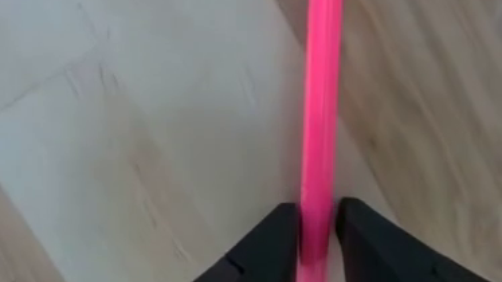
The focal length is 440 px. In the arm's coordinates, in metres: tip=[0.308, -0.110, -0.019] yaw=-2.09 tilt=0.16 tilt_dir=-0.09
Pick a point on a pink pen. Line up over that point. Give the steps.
Pink pen: pixel (318, 77)
Going straight down, the gripper lands at: (322, 224)
Error right in the image ≈ -0.002 m
Error up in the image ≈ 0.038 m
Image right, in the arm's axes = (cos(yaw), sin(yaw)) = (cos(-2.09), sin(-2.09)) = (-0.496, -0.868)
Image up, in the arm's axes = (-sin(yaw), cos(yaw)) = (0.868, -0.496)
Move = error right × image right + error up × image up = -0.002 × (-0.496, -0.868) + 0.038 × (0.868, -0.496) = (0.034, -0.017) m
Goal = tip + move = (0.308, -0.110) + (0.034, -0.017) = (0.342, -0.127) m
Length of the move = √(0.034² + (-0.017)²) = 0.038 m
Already lined up (within 0.02 m)? 0.038 ≥ 0.02, so no
